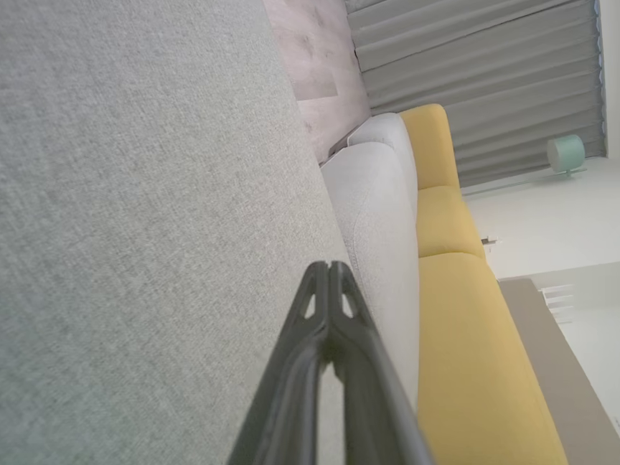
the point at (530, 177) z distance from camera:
326 centimetres.
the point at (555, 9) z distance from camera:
284 centimetres.
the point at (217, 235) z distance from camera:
19 centimetres.
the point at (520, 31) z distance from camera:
297 centimetres.
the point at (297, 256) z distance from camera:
27 centimetres.
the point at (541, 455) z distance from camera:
72 centimetres.
